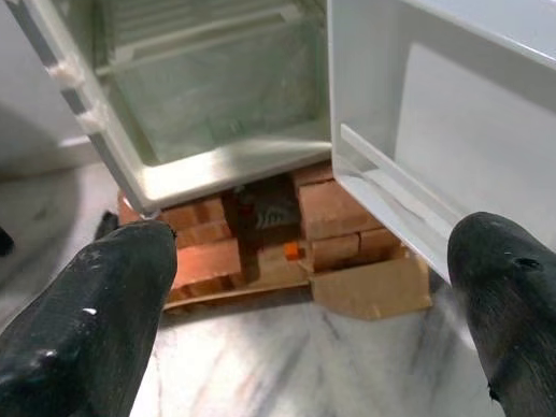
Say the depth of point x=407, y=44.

20.7 inches

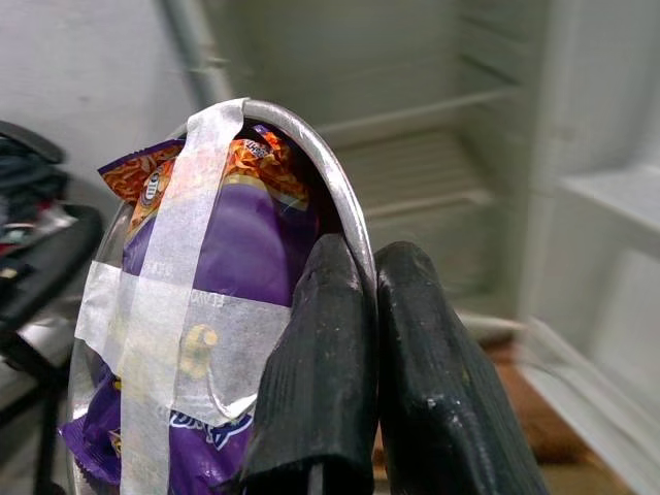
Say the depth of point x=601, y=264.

19.0 inches

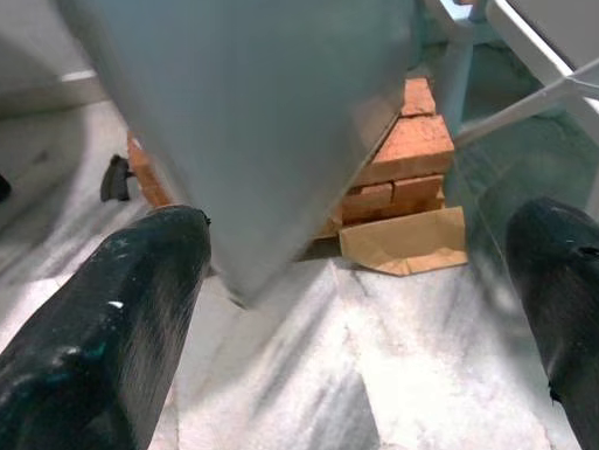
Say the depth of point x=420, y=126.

31.3 inches

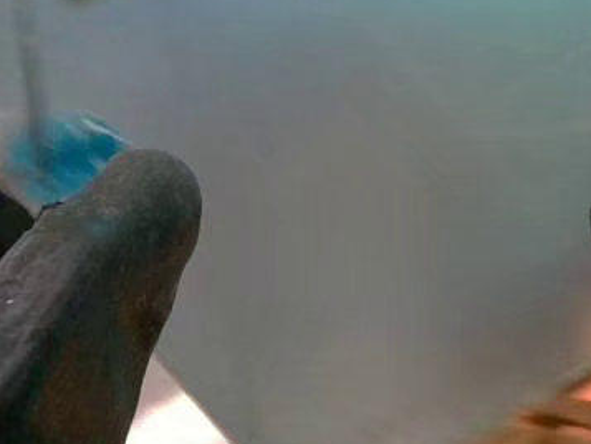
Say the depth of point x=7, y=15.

14.1 inches

